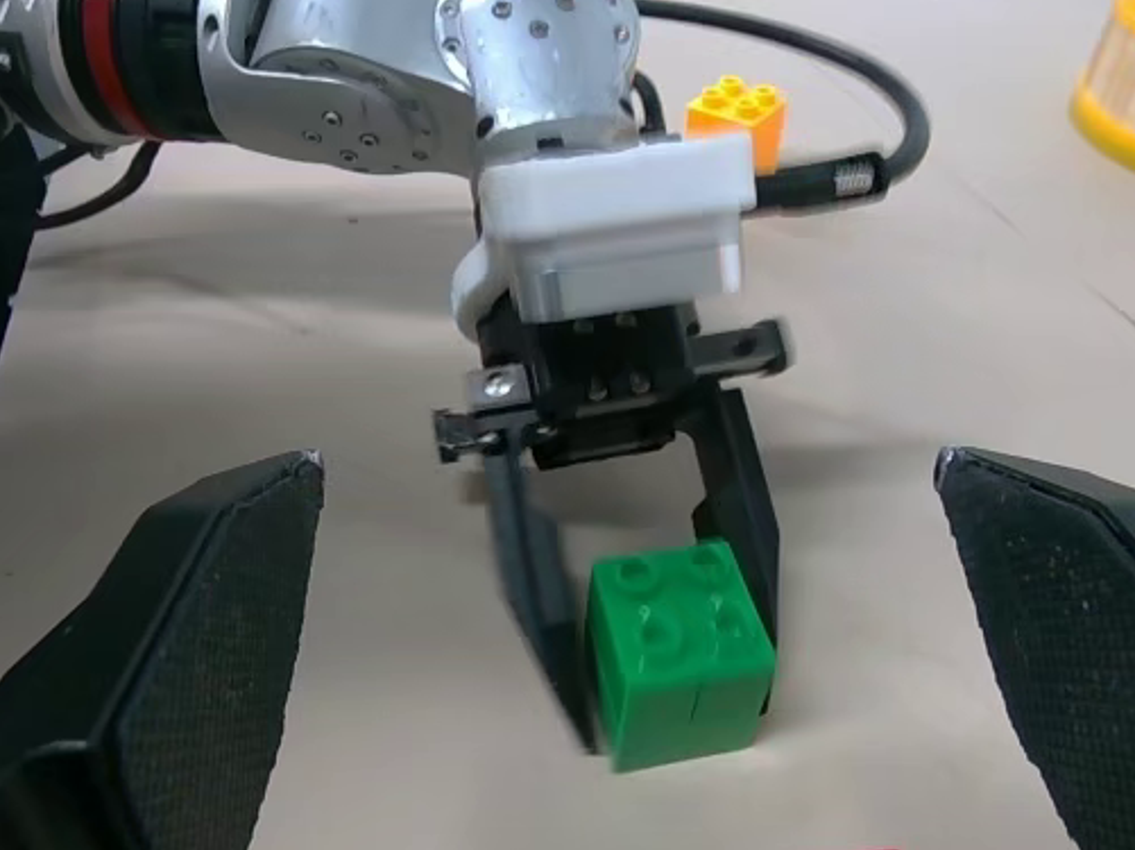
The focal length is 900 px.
[request] Ignore everything else; how wide is the green cube? Answer in centimeters.
[reply] 3.6
